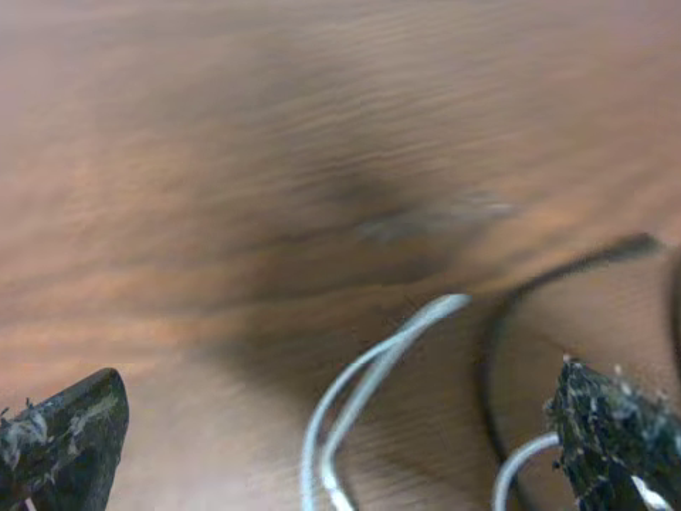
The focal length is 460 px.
Tell me the distance from the viewpoint to the spot at (383, 413). Use cm. No need to be exact. Digits only.

21

How far is the spot at (124, 111) from where the picture was taken in cm? No need to be exact. Digits only.

26

how far away is the spot at (190, 399) from the camera in this shot
Use cm. No need to be exact. Digits only.

21

Can you tell if the spot at (280, 463) is closer to the camera than the spot at (643, 134)?

yes

Distance of the spot at (559, 376) from the lens in cm? No need to be exact. Digits only.

22

